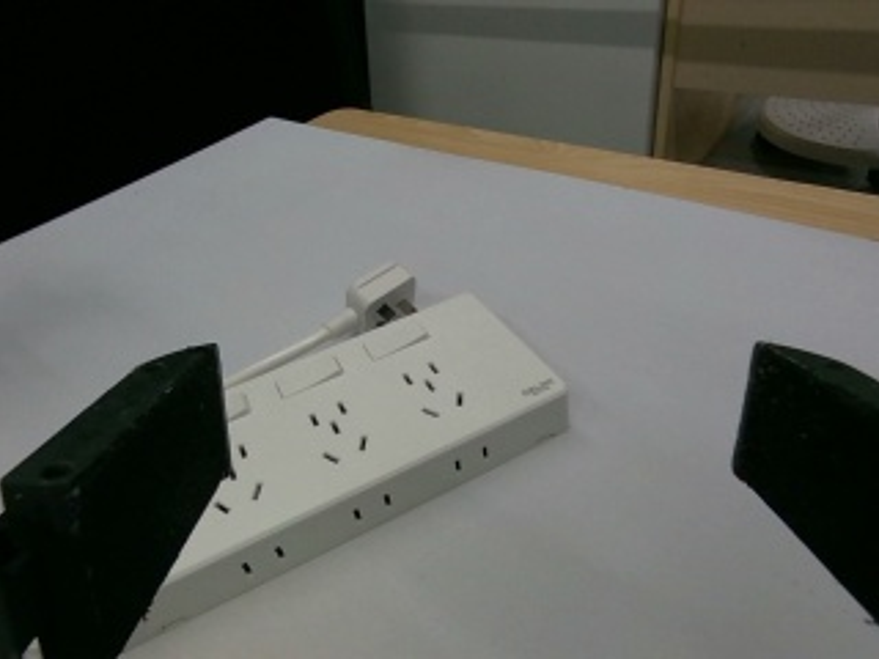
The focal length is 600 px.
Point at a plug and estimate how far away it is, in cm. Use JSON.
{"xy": [383, 292], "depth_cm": 30.4}
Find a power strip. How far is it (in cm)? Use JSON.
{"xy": [394, 415], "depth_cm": 24.6}
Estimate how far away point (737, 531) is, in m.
0.21
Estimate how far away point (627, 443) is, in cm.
25.0
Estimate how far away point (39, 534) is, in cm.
6.0
